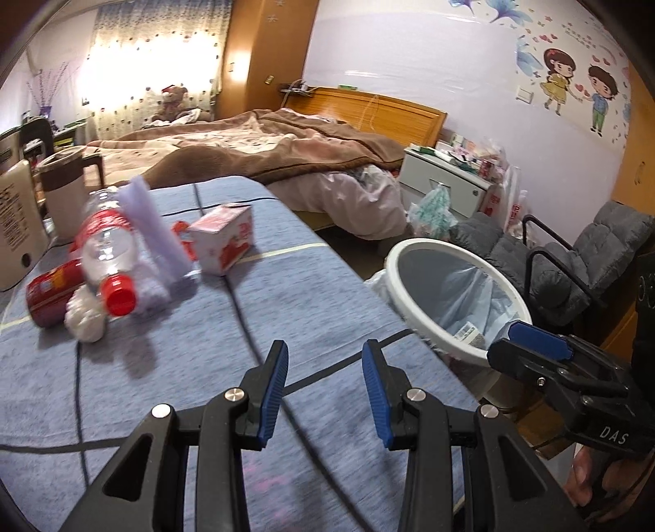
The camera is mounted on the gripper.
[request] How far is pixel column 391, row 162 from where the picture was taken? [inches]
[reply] 42.2 in
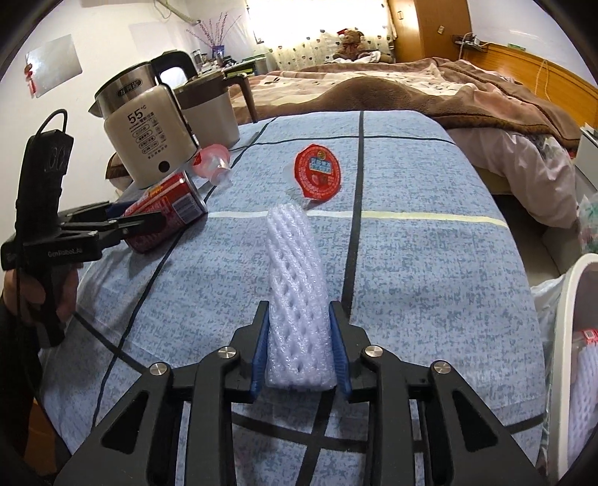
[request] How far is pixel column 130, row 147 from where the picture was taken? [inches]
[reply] 10.9 in
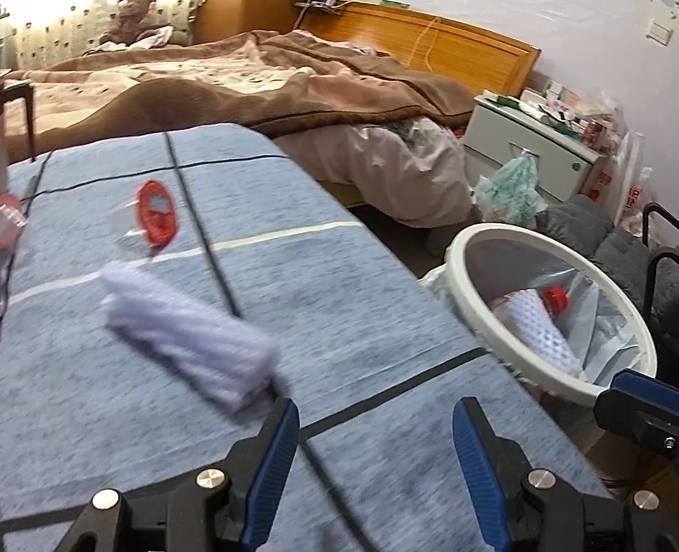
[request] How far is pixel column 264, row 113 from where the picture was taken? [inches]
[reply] 25.9 in
